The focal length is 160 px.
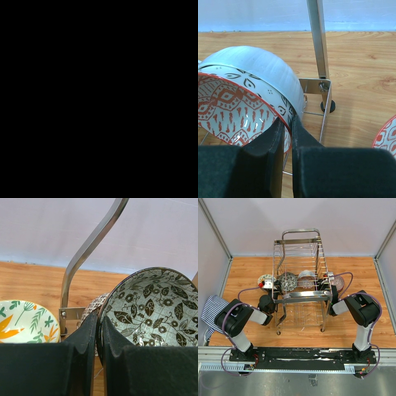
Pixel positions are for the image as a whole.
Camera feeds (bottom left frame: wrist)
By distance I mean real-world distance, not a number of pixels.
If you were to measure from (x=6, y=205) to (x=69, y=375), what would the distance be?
493 millimetres

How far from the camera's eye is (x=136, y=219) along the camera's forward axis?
1.525ft

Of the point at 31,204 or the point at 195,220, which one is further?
the point at 195,220

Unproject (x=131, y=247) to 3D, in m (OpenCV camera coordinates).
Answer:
(0.106, -0.161, 0.522)

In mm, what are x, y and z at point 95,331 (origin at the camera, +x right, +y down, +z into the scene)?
(-2, 22, 103)

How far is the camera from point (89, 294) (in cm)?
42.7

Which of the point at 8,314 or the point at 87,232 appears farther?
the point at 87,232

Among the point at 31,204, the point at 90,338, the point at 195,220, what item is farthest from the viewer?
the point at 195,220

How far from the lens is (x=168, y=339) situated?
18.0 cm

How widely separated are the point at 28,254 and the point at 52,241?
0.084 m

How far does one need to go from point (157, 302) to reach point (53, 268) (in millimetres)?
375

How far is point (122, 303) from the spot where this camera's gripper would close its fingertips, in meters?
0.041

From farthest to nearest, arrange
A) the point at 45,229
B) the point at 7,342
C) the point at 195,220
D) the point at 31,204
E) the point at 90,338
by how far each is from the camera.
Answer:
the point at 195,220 > the point at 45,229 > the point at 31,204 > the point at 7,342 > the point at 90,338

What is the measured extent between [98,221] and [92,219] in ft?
0.056

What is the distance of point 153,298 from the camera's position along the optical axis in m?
0.183

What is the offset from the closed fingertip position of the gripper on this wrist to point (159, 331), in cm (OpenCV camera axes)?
(6.8, 2.0, 3.6)

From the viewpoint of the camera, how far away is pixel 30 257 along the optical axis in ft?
1.628

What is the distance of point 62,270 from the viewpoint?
1.594 ft

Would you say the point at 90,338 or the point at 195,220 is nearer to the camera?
the point at 90,338

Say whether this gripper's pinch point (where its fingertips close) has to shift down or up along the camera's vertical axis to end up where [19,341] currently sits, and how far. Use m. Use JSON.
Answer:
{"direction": "down", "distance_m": 0.047}

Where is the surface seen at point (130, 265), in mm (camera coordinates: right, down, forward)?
(112, -112, 565)

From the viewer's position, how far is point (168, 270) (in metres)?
0.151

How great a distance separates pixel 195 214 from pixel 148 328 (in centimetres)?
47.1

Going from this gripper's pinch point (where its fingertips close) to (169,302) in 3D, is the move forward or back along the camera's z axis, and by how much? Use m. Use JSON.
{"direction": "forward", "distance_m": 0.030}

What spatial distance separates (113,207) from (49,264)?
1.231 ft

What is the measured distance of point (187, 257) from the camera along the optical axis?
0.581m

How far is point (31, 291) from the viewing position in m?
0.390
